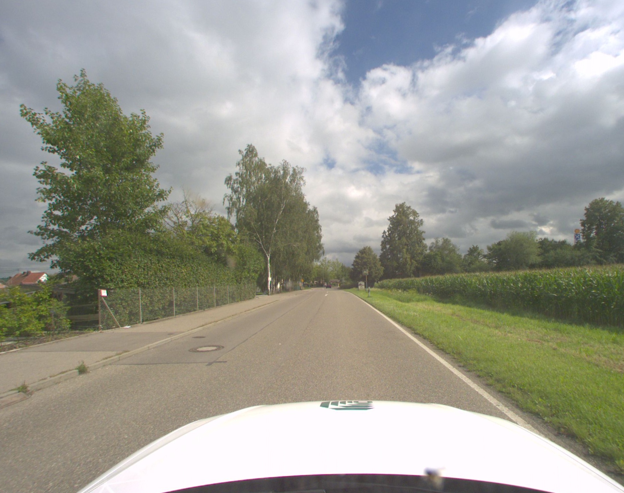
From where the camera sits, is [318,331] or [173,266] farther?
[173,266]

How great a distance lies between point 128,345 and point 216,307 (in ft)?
38.9

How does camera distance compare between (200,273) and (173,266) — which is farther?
(200,273)

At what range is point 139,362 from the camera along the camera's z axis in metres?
6.43

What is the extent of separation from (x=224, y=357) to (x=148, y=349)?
216 centimetres

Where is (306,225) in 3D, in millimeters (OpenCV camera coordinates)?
(-652, -2963, 48378)

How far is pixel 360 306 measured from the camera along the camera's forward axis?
730 inches

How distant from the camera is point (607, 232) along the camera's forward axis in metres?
71.7

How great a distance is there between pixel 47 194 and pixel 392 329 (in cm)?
1267

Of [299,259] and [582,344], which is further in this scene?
[299,259]

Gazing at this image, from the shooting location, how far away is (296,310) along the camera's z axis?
17087 mm

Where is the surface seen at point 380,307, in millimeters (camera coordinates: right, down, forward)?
(3748, 3258, 16909)

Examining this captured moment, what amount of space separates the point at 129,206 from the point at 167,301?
13.5 feet

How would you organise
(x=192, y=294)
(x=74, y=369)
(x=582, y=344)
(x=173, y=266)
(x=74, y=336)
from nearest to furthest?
(x=74, y=369) → (x=582, y=344) → (x=74, y=336) → (x=173, y=266) → (x=192, y=294)

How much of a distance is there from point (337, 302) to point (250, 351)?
50.8 feet

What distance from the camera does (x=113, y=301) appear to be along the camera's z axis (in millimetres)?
10861

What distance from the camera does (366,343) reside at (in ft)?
24.5

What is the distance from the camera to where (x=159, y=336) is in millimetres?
8896

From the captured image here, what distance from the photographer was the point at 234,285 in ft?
76.9

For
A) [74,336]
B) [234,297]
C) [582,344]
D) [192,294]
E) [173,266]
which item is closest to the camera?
[582,344]

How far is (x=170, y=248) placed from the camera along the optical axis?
14.6m

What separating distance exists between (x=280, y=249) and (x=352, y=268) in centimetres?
4158

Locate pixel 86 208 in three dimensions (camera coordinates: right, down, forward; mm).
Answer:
(-9163, -1481, 14346)
